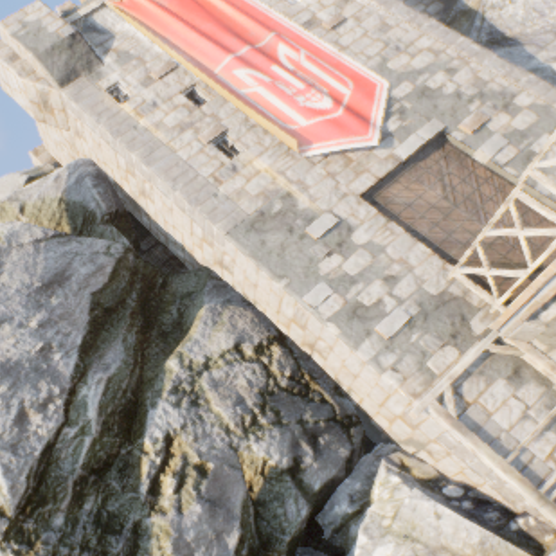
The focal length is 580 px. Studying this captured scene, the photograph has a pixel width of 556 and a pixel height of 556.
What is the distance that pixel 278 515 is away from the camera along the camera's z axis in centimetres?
1122

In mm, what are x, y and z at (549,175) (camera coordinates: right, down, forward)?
(5977, -2293, 14943)

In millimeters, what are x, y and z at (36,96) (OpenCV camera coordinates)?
(-6834, -5139, 15519)

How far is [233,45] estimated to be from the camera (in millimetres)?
16076

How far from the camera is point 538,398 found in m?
12.0

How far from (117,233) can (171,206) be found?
5.61 feet

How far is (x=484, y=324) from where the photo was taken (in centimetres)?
1271

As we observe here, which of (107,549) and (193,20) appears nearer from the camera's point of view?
(107,549)

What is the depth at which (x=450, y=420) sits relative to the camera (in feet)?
37.2

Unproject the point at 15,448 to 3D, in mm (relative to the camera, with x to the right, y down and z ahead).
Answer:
(-4722, 3071, 9476)

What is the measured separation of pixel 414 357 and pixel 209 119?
7.69 m

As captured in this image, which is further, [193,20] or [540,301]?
[193,20]

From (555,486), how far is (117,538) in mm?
7769

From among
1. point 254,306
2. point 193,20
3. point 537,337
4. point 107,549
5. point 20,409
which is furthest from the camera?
point 193,20

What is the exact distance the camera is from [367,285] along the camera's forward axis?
42.3 ft

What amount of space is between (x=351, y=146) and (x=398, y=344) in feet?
16.7

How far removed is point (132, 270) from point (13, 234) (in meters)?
3.11

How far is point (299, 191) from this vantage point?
46.0 feet

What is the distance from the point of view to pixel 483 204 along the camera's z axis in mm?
14588

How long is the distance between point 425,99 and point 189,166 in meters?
6.27

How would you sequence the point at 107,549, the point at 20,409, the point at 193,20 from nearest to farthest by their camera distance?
the point at 107,549, the point at 20,409, the point at 193,20

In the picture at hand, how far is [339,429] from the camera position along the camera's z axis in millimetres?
12798

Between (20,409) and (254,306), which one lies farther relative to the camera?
(254,306)
